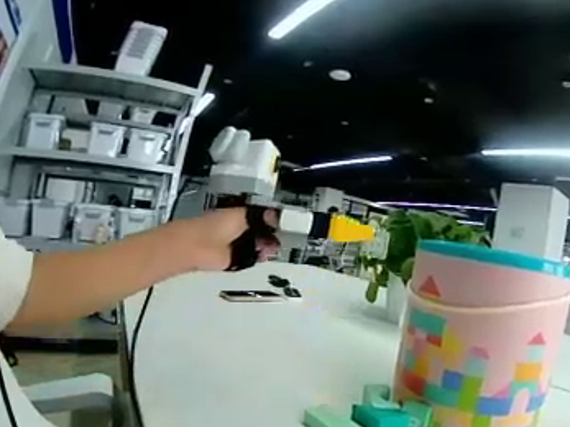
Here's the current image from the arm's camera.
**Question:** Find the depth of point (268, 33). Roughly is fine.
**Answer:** 2.8 meters

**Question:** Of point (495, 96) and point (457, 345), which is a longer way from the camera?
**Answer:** Point (495, 96)

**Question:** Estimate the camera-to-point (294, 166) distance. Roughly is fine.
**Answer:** 6.4 meters

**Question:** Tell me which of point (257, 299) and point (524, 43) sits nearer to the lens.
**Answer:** Point (257, 299)

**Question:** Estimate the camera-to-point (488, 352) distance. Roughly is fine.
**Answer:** 0.3 meters

